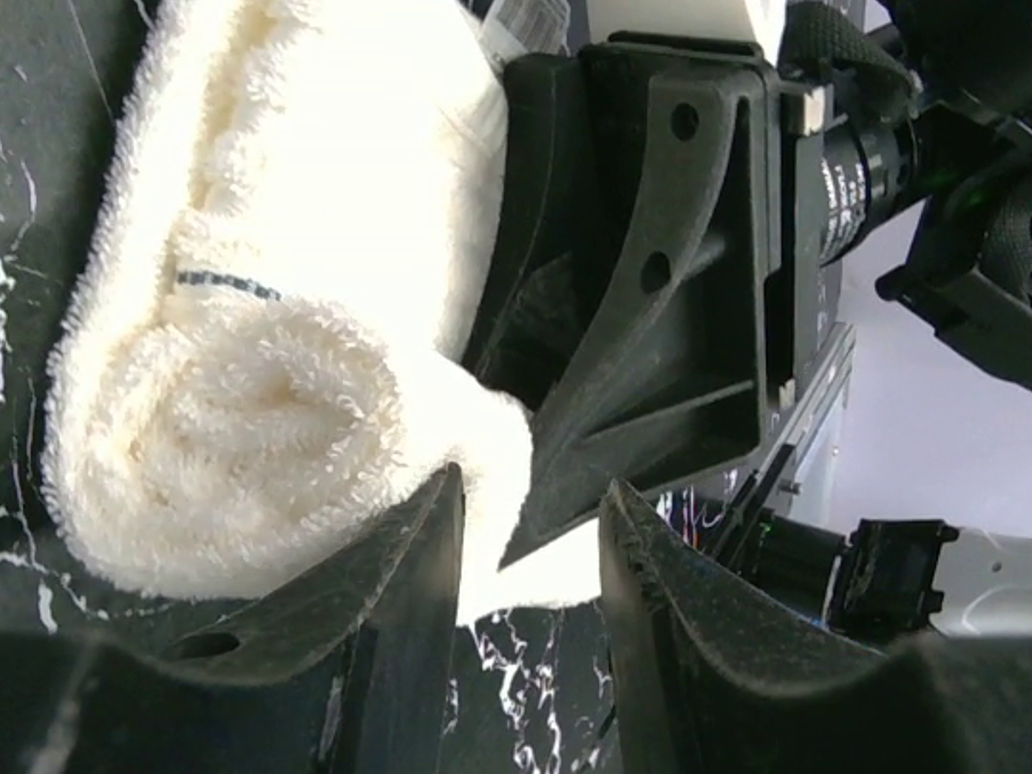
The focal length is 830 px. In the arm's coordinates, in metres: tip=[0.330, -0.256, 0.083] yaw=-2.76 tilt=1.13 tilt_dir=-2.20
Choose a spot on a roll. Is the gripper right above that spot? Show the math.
Roll: at (255, 399)
Spot straight below the gripper: (258, 418)
Gap right in the picture ≈ -0.024 m
Gap up in the picture ≈ 0.020 m
Picture right, in the arm's axes = (cos(yaw), sin(yaw)) = (cos(-2.76), sin(-2.76)) = (-0.928, -0.372)
Picture up, in the arm's axes = (-sin(yaw), cos(yaw)) = (0.372, -0.928)
Move = gap right * picture right + gap up * picture up = -0.024 * (-0.928, -0.372) + 0.020 * (0.372, -0.928) = (0.030, -0.010) m
Goal = tip + move = (0.330, -0.256) + (0.030, -0.010) = (0.360, -0.266) m
Length of the move = sqrt(0.030^2 + (-0.010)^2) = 0.032 m
Lined up (within 0.02 m)? 0.032 >= 0.02, so no
